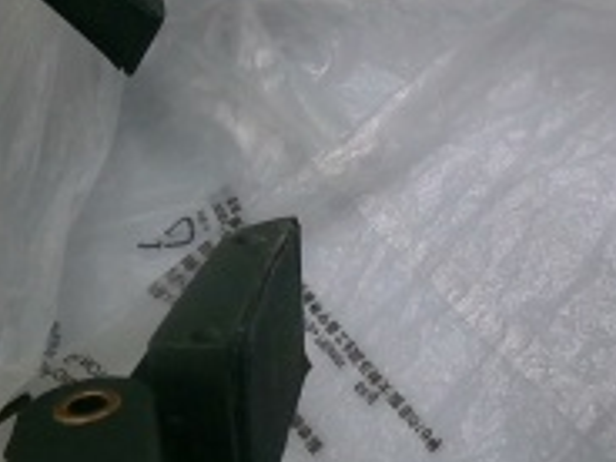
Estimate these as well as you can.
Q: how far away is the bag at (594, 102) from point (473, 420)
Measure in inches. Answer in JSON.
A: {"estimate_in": 3.4}
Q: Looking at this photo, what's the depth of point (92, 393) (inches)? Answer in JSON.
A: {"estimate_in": 2.9}
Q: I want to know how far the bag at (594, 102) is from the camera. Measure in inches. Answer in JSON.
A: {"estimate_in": 7.0}
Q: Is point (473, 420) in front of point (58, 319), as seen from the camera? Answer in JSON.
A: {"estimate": true}
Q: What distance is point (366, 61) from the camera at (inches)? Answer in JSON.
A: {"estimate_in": 8.3}
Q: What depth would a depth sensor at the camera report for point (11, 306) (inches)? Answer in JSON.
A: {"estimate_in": 8.2}
